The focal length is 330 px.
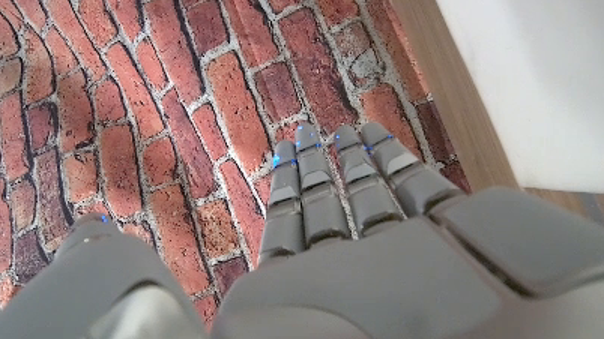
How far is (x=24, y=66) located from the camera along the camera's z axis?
0.696m

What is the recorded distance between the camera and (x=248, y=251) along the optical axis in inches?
22.93

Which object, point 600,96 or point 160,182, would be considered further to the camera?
point 160,182

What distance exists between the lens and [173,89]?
588 millimetres

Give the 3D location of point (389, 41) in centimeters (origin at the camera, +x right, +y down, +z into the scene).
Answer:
(13.8, -19.1, 54.9)

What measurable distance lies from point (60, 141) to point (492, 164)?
72.5 centimetres

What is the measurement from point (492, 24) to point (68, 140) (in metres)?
0.699

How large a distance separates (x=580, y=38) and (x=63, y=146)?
744 millimetres

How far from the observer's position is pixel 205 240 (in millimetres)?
578

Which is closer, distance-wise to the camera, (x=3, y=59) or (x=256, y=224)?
(x=256, y=224)

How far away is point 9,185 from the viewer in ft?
2.030

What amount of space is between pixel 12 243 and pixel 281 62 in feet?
1.954

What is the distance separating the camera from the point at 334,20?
1.804 ft

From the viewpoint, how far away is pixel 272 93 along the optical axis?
1.774 feet

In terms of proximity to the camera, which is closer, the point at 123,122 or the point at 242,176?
the point at 242,176

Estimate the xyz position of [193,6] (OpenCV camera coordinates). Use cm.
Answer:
(-19.6, -26.8, 57.4)

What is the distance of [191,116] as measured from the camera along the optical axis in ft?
1.873

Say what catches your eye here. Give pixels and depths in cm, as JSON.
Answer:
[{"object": "white mat", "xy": [594, 18], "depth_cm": 17.7}]
